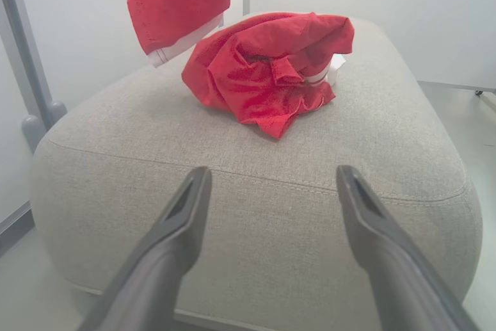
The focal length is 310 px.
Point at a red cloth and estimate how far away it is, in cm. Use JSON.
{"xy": [251, 63], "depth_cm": 35.1}
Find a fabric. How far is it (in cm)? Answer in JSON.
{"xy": [276, 283], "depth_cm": 35.6}
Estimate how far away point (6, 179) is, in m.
0.593
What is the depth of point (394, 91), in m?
0.475
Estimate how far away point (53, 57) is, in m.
0.666
